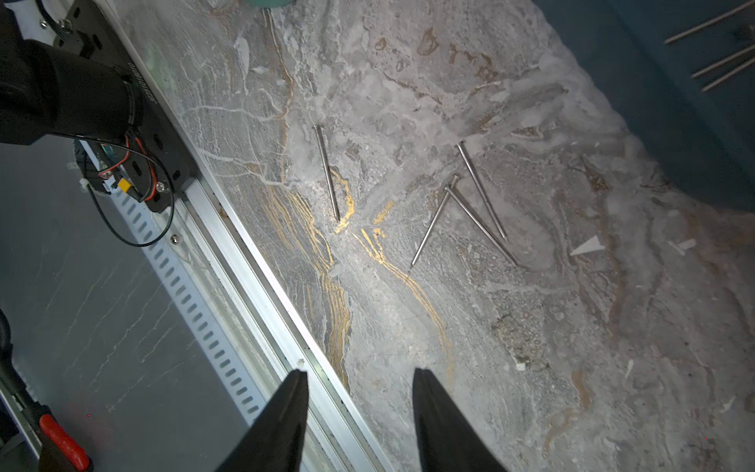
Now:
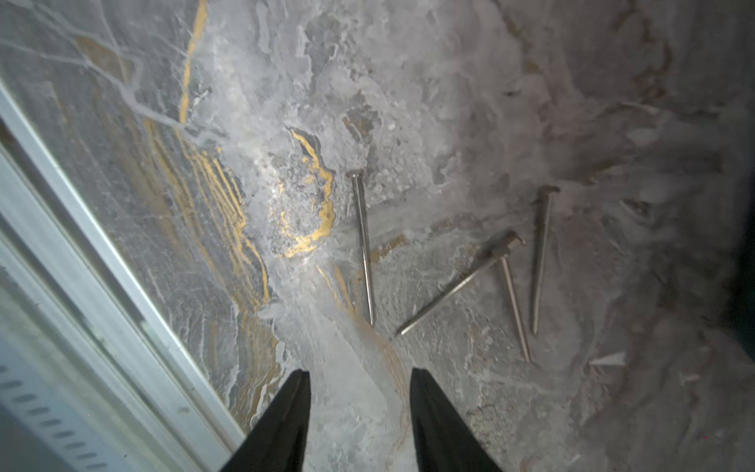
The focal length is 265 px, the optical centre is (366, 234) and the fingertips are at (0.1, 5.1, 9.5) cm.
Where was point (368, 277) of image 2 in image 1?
[381, 231]
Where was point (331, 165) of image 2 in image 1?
[345, 176]
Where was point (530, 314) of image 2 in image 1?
[496, 226]
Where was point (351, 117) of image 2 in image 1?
[348, 151]
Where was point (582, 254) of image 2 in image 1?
[507, 173]
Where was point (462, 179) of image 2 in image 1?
[410, 158]
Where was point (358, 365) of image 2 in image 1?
[395, 298]
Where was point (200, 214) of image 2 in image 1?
[294, 223]
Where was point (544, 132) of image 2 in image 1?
[443, 118]
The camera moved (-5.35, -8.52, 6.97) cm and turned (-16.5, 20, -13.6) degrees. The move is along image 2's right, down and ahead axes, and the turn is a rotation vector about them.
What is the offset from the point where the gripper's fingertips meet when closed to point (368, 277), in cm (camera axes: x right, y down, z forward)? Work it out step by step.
In image 1: (381, 231)
Lens distortion: small
Corrected for the turn = (381, 231) rotated by (16.5, -20, 13.6) degrees = (295, 143)
Shift in y = 143 - 277 = -134 px
Pixels from centre = 143 - 234 = -91 px
Depth = (focal length * move down - pixels from centre * move ahead) / shift = (265 * (-8.52) - (-91) * 6.97) / (-134) = (-2257.8 - (-634.27)) / (-134) = -1623.53 / (-134) = 12.1 cm
Right of the camera ~ 0.1 cm
Down from the camera ~ 1.8 cm
Offset = (right, down, depth) - fingertips = (0.1, 1.8, 12.1) - (0.1, 5.1, 9.5) = (0.0, -3.3, 2.6) cm
Is that point where the fingertips would close? no
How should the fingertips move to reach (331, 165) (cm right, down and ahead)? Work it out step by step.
In image 1: (345, 176)
Lens distortion: small
Corrected for the turn = (345, 176) rotated by (16.5, -20, 13.6) degrees = (265, 61)
Shift in y = 61 - 165 = -104 px
Pixels from centre = 61 - 234 = -173 px
Depth = (focal length * move down - pixels from centre * move ahead) / shift = (265 * (-8.52) - (-173) * 6.97) / (-104) = (-2257.8 - (-1205.81)) / (-104) = -1051.99 / (-104) = 10.1 cm
Right of the camera = (x - centre x) * depth / focal length = (331 - 366) * 10.1 / 265 = -1.3 cm
Down from the camera = (y - centre y) * depth / focal length = (165 - 234) * 10.1 / 265 = -2.6 cm
Offset = (right, down, depth) - fingertips = (-1.3, -2.6, 10.1) - (0.1, 5.1, 9.5) = (-1.4, -7.7, 0.6) cm
Is that point where the fingertips would close? no
